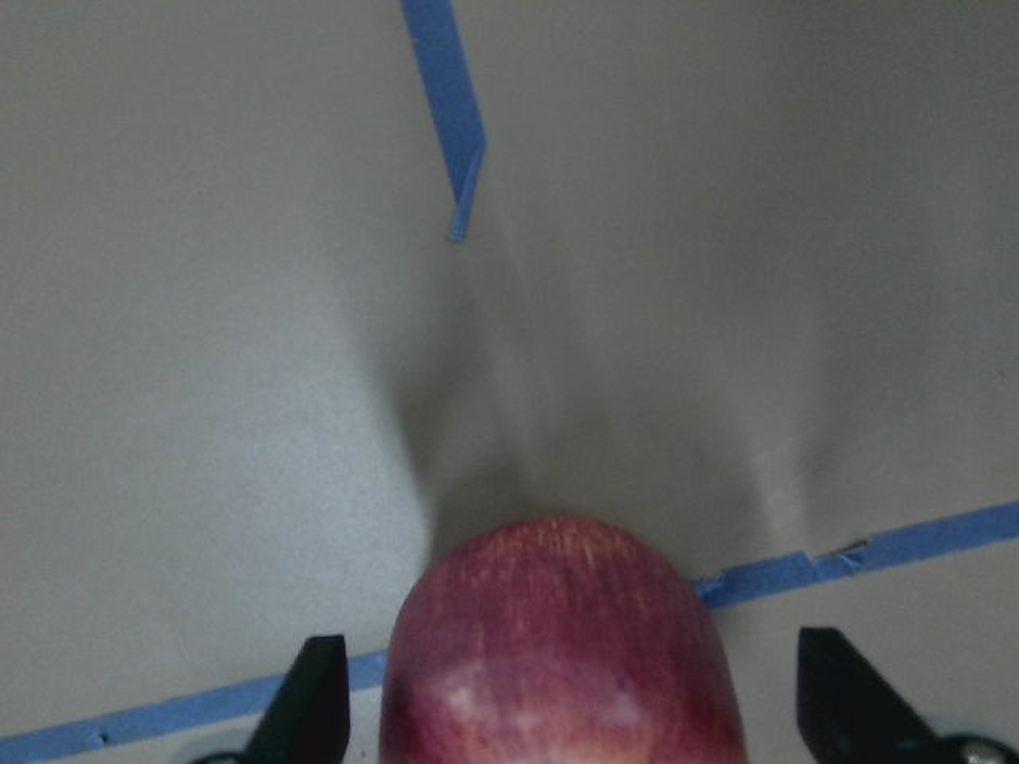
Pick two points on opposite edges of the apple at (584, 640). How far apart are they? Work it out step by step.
Actual span ~ 6.5 cm
Edge pixels: (392, 640), (718, 640)
Apparent span = 718 - 392 = 326 px
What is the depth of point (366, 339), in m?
0.168
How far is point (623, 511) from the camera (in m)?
0.178
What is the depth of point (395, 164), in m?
0.158
